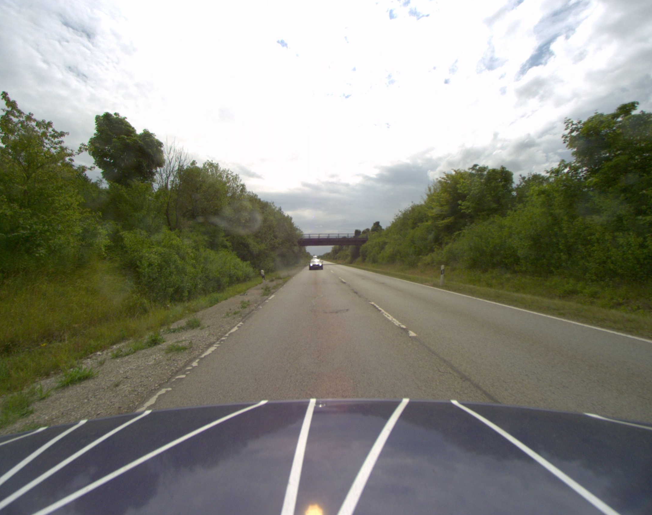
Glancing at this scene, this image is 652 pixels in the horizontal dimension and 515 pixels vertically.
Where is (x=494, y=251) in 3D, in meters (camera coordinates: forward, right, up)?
(15.52, 9.16, 0.31)

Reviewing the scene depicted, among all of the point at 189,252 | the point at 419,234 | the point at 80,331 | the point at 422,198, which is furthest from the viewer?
the point at 422,198

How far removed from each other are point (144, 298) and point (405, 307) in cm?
855

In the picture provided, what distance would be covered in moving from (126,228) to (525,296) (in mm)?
17820

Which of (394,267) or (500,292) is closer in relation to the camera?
(500,292)

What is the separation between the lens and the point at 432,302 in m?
10.0

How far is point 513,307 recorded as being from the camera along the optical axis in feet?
29.9

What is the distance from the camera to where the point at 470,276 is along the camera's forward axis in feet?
54.9

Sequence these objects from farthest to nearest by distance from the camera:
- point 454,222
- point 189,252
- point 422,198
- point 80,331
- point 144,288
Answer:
1. point 422,198
2. point 454,222
3. point 189,252
4. point 144,288
5. point 80,331

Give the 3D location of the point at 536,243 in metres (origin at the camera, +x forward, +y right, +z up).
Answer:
(12.96, 9.50, 0.62)

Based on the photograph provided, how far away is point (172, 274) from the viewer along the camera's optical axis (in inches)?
400

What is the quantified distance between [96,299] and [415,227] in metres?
35.3

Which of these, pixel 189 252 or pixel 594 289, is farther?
pixel 189 252

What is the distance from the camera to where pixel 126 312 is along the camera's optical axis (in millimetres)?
7512

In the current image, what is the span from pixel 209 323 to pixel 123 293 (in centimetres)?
261

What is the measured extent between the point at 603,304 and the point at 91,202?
21.3 meters

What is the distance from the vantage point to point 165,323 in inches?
258

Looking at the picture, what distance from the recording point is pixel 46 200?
7291 mm

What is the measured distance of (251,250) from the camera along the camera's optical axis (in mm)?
24865

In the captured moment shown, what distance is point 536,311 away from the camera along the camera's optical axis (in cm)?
837

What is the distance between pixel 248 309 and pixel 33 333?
5199 millimetres

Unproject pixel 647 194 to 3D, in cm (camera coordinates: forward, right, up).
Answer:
(1008, 1109, 215)

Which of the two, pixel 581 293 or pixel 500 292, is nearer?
pixel 581 293
